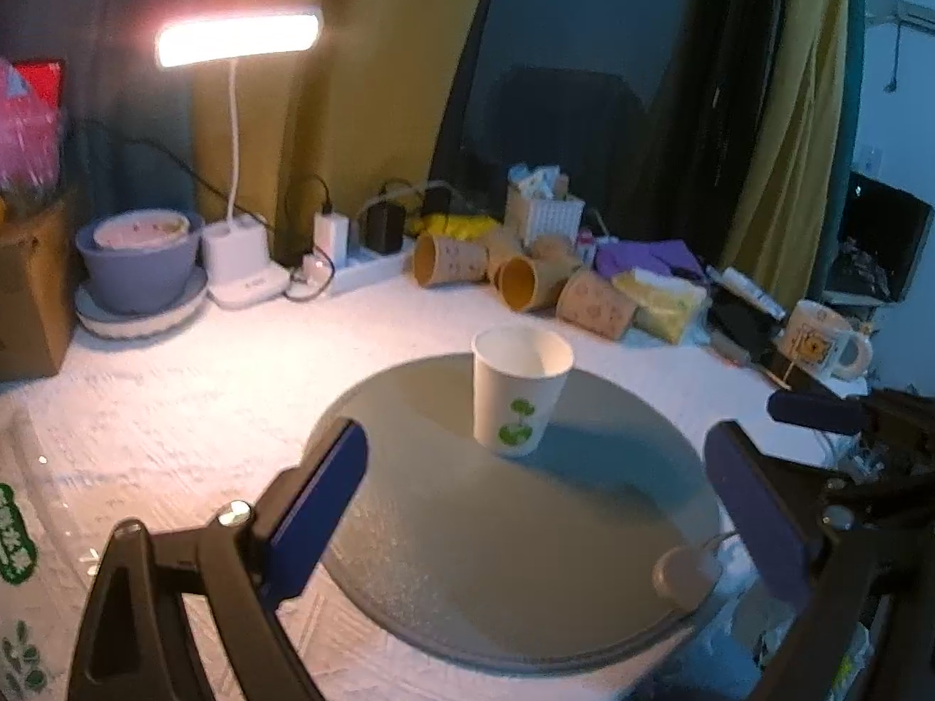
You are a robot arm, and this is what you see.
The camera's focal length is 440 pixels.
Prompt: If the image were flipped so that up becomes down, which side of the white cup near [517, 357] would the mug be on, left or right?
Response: Right.

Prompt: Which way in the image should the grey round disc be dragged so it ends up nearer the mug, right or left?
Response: Right.

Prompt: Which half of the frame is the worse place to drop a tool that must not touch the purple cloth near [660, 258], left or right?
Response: Right.

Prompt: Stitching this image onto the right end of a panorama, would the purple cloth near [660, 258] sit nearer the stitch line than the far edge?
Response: No.

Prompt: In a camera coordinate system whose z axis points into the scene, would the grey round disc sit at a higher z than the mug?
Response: No.

